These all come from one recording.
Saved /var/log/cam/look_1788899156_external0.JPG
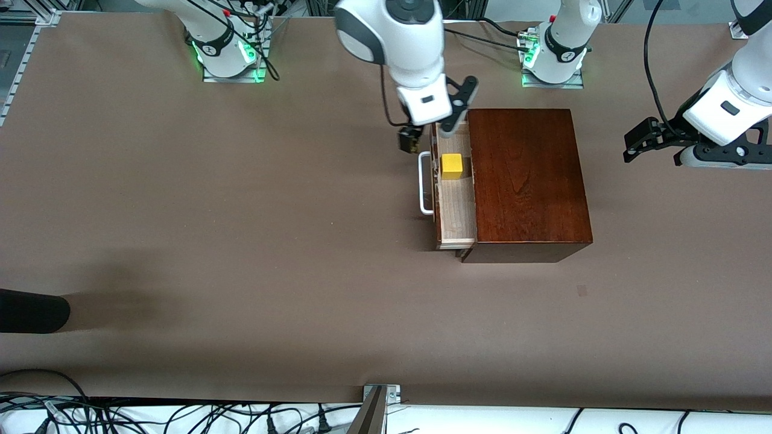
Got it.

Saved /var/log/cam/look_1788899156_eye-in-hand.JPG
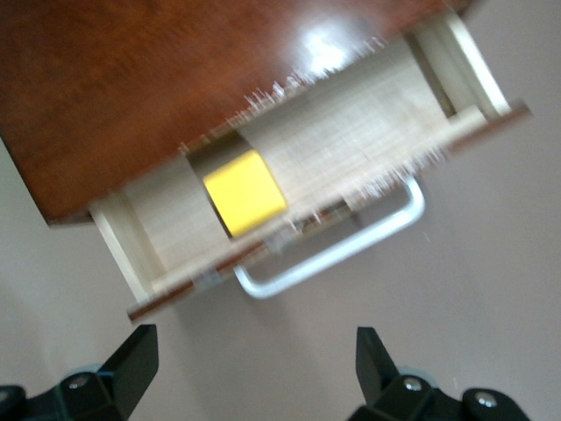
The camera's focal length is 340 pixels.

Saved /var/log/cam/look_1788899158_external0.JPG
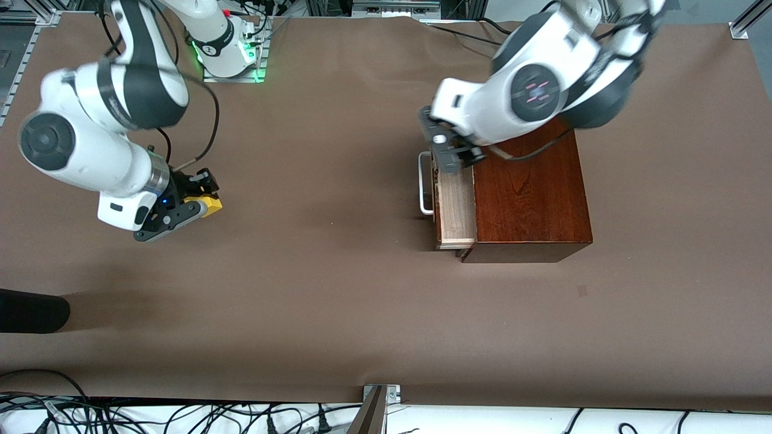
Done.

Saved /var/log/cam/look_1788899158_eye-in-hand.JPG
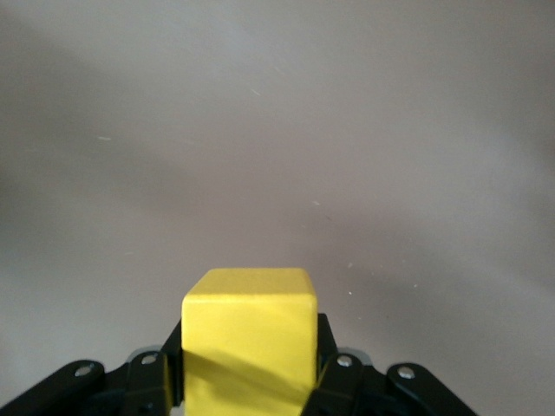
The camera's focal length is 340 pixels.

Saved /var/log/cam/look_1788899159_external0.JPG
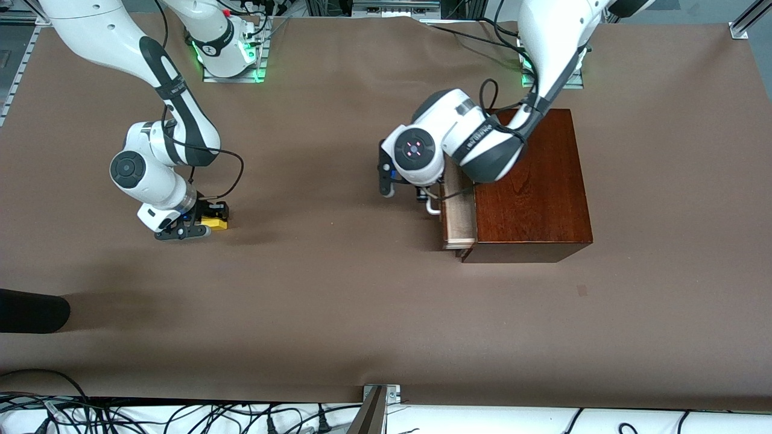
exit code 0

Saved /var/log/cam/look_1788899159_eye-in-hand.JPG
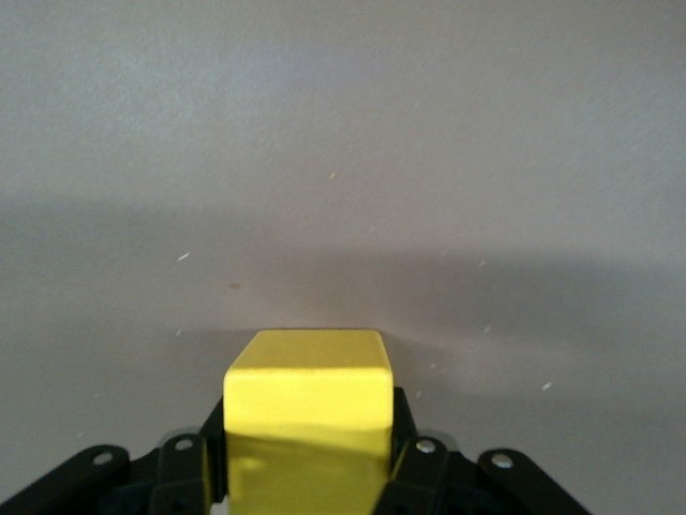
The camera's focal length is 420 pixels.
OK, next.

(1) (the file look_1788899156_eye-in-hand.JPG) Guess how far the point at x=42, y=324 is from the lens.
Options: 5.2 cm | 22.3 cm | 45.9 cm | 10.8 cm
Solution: 45.9 cm
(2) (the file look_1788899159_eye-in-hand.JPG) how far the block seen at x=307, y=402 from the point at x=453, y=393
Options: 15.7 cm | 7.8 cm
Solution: 7.8 cm
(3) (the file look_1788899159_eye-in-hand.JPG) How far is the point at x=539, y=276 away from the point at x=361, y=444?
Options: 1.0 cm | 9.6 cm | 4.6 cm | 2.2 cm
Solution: 9.6 cm
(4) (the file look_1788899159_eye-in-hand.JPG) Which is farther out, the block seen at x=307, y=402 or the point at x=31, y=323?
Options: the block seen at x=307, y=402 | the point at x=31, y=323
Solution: the point at x=31, y=323
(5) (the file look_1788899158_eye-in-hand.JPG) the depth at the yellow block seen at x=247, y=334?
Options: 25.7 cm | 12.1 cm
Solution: 12.1 cm
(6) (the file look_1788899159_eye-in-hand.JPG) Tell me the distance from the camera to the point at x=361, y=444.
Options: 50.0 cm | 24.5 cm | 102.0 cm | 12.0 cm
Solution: 12.0 cm
